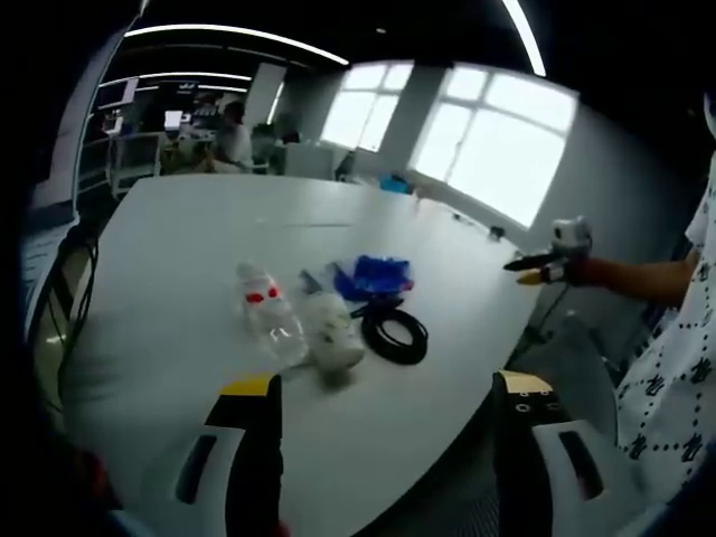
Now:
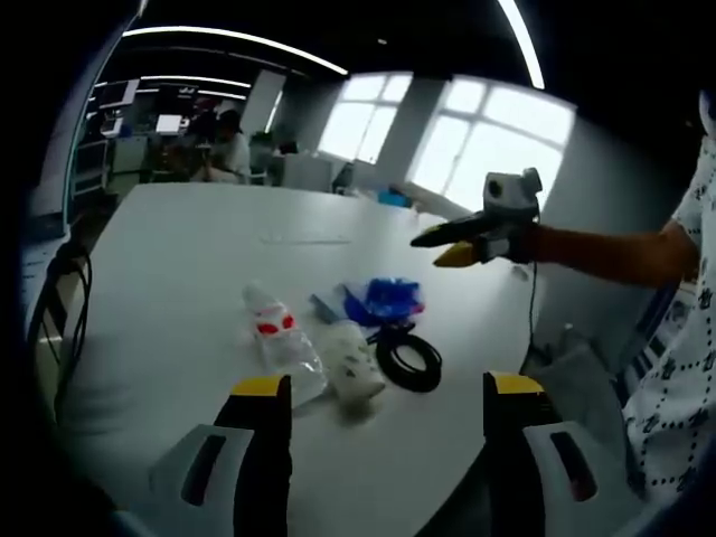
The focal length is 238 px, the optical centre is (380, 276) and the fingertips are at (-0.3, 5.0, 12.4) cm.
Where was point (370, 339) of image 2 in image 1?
[356, 313]
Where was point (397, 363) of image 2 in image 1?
[383, 336]
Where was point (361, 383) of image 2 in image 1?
[340, 350]
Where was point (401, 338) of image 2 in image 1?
[388, 313]
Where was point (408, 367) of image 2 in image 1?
[394, 341]
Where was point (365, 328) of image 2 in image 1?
[351, 302]
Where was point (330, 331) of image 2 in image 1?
[311, 300]
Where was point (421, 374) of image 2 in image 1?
[406, 348]
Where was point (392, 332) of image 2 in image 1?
[379, 308]
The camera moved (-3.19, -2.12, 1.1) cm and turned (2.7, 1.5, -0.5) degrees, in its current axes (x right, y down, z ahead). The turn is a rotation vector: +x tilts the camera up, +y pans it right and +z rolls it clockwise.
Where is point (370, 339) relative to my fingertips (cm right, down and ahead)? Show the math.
Same point in image 1: (356, 313)
Lens distortion: small
Corrected for the turn = (356, 313) rotated by (-2.7, -1.5, 0.5) degrees = (349, 324)
Disparity in x = 349 - 370 = -21 px
Pixels from centre = 349 - 380 = -31 px
Depth = (focal length * move right - pixels from centre * move ahead) / disparity = (238 * (-3.19) - (-31) * 1.1) / (-21) = (-759.22 - (-34.1)) / (-21) = -725.12 / (-21) = 34.5 cm
Right of the camera: about -1.4 cm
Down from the camera: about 9.4 cm
Offset = (right, down, depth) - fingertips = (-1.4, 9.4, 34.5) - (-0.3, 5.0, 12.4) = (-1.1, 4.4, 22.1) cm
Between the fingers? no
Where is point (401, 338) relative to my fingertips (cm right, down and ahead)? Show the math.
Same point in image 1: (388, 313)
Lens distortion: small
Corrected for the turn = (388, 313) rotated by (-2.7, -1.5, 0.5) degrees = (381, 325)
Disparity in x = 381 - 401 = -20 px
Pixels from centre = 381 - 380 = 1 px
Depth = (focal length * move right - pixels from centre * move ahead) / disparity = (238 * (-3.19) - 1 * 1.1) / (-20) = (-759.22 - 1.1) / (-20) = -760.32 / (-20) = 38.0 cm
Right of the camera: about 3.4 cm
Down from the camera: about 10.1 cm
Offset = (right, down, depth) - fingertips = (3.4, 10.1, 38.0) - (-0.3, 5.0, 12.4) = (3.7, 5.1, 25.6) cm
Between the fingers? no
